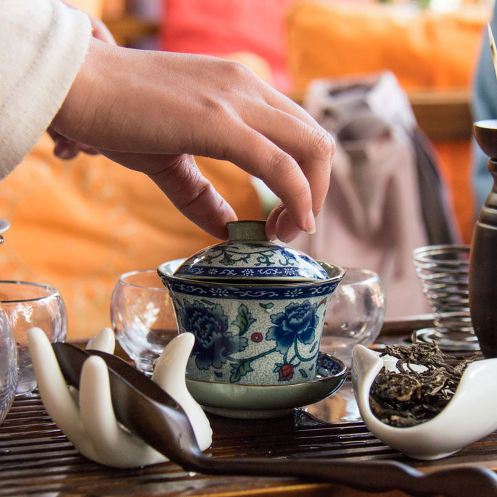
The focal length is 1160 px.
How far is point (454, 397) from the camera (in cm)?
59.1
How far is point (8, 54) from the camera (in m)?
0.596
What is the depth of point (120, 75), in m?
0.623
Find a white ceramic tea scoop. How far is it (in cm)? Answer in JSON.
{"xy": [463, 410], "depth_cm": 58.6}
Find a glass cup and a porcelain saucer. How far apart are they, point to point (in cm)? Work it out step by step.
Glass cup: at (29, 315), depth ≈ 72.0 cm
Porcelain saucer: at (269, 394), depth ≈ 63.2 cm
Difference in the image plane ≈ 15.4 cm
Depth difference = 72.0 - 63.2 = 8.8 cm
Distance = √(difference in the image plane² + depth difference²) = √(15.4² + 8.8²) = 17.7 cm
